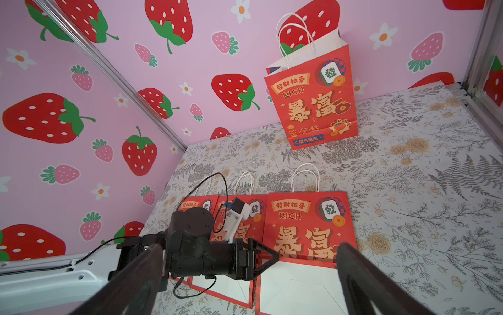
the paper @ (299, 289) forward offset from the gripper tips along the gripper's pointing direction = 6 inches
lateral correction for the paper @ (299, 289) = right 4 inches
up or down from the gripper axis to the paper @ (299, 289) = down
